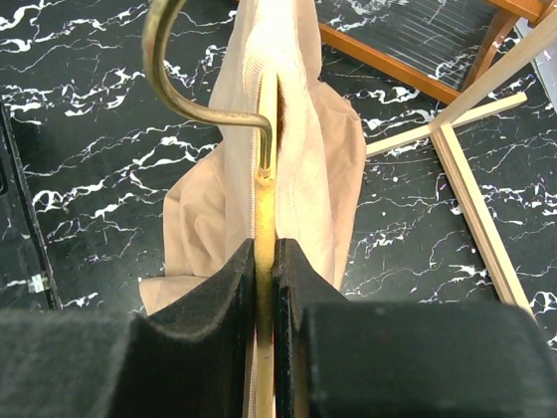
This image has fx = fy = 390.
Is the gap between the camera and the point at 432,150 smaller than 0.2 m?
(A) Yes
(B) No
B
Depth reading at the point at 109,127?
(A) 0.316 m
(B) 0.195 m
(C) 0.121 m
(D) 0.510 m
D
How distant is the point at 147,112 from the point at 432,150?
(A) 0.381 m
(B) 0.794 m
A
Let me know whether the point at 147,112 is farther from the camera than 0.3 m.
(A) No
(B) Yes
B
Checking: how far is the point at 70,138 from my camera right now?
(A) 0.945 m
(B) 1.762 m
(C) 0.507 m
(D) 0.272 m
C
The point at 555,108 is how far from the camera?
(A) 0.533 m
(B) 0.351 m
A
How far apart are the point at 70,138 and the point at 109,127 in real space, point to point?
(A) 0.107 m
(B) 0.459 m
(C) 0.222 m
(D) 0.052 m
D
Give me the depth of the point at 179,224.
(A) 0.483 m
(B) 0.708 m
A
